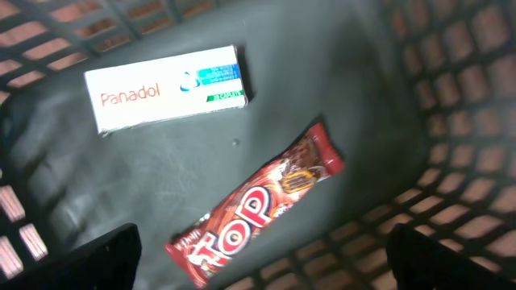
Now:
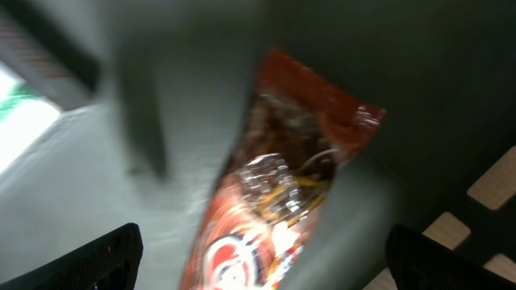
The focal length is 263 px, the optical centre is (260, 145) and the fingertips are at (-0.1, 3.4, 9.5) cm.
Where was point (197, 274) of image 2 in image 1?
[237, 199]
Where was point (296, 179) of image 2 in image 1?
[305, 171]
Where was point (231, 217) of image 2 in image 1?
[268, 179]
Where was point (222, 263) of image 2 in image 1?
[253, 198]
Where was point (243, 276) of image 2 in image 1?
[259, 208]
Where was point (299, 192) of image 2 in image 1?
[303, 178]
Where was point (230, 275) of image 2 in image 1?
[254, 205]
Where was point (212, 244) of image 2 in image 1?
[252, 187]
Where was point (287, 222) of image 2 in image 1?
[291, 191]
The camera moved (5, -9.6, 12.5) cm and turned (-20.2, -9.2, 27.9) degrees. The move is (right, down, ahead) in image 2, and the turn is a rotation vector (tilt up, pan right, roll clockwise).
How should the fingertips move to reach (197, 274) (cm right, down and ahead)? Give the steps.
Match in image 1: (237, 199)
Lens distortion: small
Without the rotation = (237, 199) rotated by (20.2, 9.2, -27.9) degrees = (284, 103)
Disparity in y = 103 - 274 = -171 px
Pixels from centre = 103 - 145 = -42 px
Depth = (focal length · move down - pixels from centre · move ahead) / disparity = (263 · (-9.6) - (-42) · 12.5) / (-171) = (-2524.8 - (-525)) / (-171) = -1999.8 / (-171) = 11.7 cm
Right of the camera = (x - centre x) · depth / focal length = (197 - 260) · 11.7 / 263 = -2.8 cm
Down from the camera = (y - centre y) · depth / focal length = (274 - 145) · 11.7 / 263 = 5.7 cm
Offset = (right, down, depth) - fingertips = (-2.8, 5.7, 11.7) - (-0.1, 3.4, 9.5) = (-2.7, 2.3, 2.2) cm
If I closed now, would that point be between the fingertips? no
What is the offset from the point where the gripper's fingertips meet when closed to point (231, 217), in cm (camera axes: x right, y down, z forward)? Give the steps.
Match in image 1: (268, 179)
Lens distortion: small
Without the rotation = (268, 179) rotated by (20.2, 9.2, -27.9) degrees = (303, 70)
Disparity in y = 70 - 217 = -147 px
Pixels from centre = 70 - 145 = -75 px
Depth = (focal length · move down - pixels from centre · move ahead) / disparity = (263 · (-9.6) - (-75) · 12.5) / (-147) = (-2524.8 - (-937.5)) / (-147) = -1587.3 / (-147) = 10.8 cm
Right of the camera = (x - centre x) · depth / focal length = (231 - 260) · 10.8 / 263 = -1.2 cm
Down from the camera = (y - centre y) · depth / focal length = (217 - 145) · 10.8 / 263 = 3.0 cm
Offset = (right, down, depth) - fingertips = (-1.2, 3.0, 10.8) - (-0.1, 3.4, 9.5) = (-1.1, -0.4, 1.3) cm
If I closed now, would that point be between the fingertips? maybe
